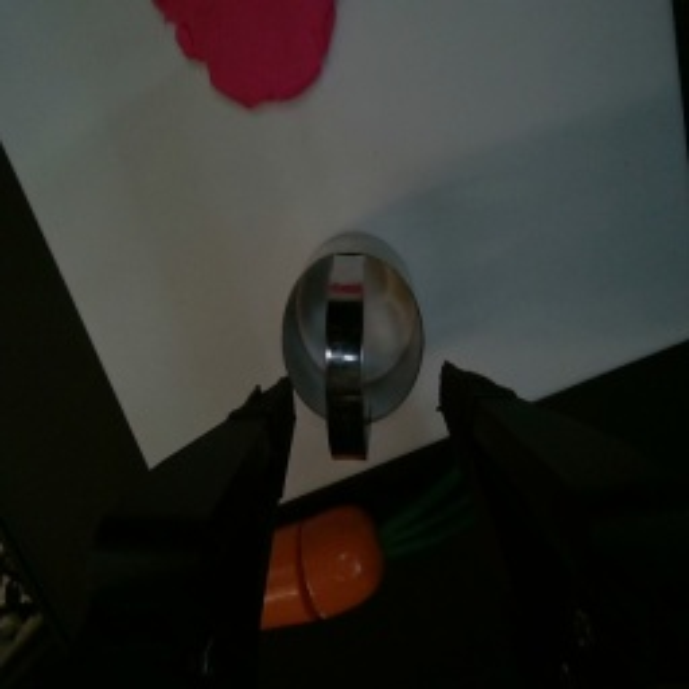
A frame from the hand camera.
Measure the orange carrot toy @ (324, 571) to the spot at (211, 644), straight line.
12.8 cm
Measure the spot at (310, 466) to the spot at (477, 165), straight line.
13.0 cm
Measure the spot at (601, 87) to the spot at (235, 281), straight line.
16.2 cm
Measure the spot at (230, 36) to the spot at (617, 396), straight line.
20.7 cm
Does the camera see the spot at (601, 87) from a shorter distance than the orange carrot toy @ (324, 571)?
yes
